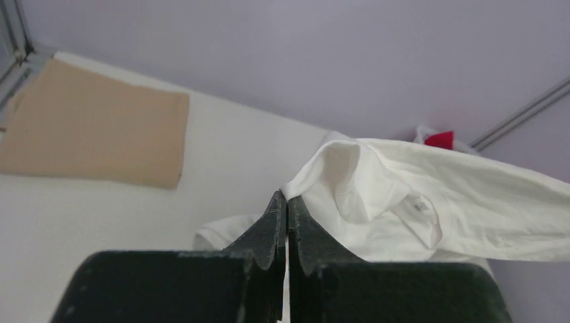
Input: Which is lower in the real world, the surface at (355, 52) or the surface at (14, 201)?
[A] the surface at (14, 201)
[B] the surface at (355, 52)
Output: A
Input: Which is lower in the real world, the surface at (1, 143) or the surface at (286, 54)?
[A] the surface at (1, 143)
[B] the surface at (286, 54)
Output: A
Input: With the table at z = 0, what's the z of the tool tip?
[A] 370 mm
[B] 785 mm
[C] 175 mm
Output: A
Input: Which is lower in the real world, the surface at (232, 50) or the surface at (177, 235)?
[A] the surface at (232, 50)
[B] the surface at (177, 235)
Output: B
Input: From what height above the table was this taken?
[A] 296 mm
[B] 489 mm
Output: B
